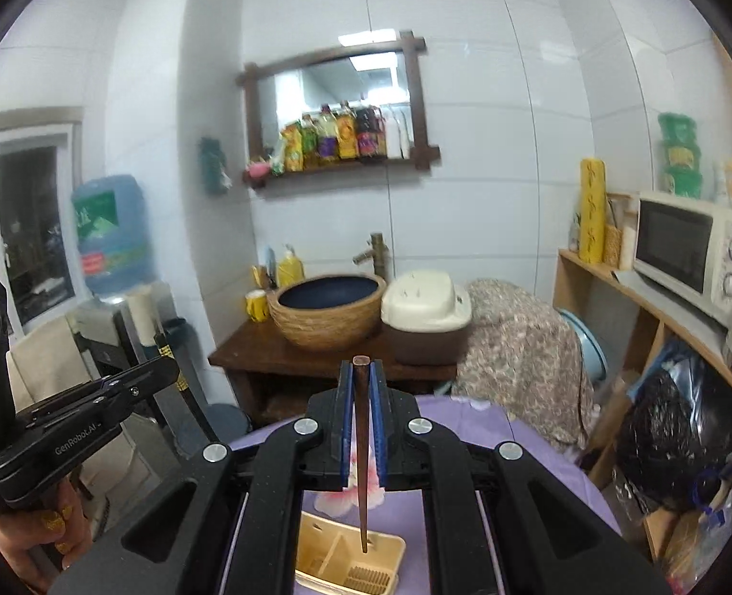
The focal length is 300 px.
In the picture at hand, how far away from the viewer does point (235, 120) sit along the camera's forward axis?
962 millimetres

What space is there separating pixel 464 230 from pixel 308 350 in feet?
2.318

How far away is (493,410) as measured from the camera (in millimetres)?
529

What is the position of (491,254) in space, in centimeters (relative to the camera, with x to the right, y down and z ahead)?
(48.9, -16.5, 106.4)

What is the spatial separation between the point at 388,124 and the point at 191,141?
669 millimetres

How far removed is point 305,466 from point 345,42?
130.2 centimetres

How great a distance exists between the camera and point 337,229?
112.4 cm

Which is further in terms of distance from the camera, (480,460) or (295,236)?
(295,236)

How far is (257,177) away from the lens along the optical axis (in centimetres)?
99.5

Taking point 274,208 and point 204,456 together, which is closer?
point 204,456

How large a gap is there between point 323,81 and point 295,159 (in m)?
0.360

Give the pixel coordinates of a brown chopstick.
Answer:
(361, 464)

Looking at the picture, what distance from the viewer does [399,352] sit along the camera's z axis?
74.4 cm

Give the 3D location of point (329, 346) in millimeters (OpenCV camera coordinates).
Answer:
(-103, 139, 830)

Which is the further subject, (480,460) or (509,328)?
(509,328)

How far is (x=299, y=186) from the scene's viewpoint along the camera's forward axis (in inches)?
42.63

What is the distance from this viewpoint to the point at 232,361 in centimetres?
85.4

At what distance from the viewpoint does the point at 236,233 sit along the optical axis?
1.059 metres
